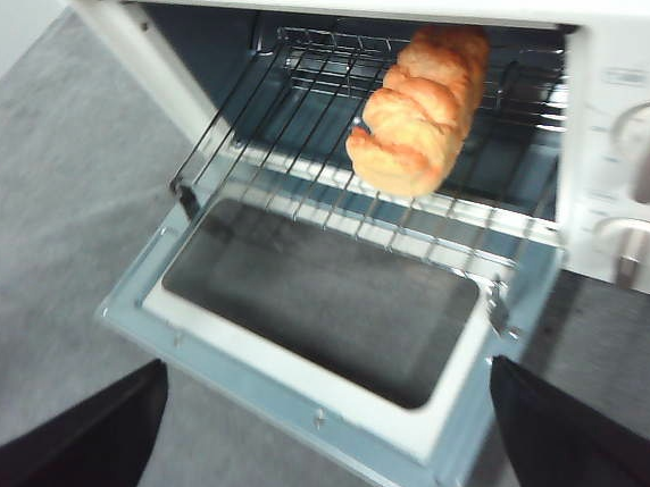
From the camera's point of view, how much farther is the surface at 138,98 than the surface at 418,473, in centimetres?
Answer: 32.9
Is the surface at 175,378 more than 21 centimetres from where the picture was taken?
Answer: yes
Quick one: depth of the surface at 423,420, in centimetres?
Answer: 27.5
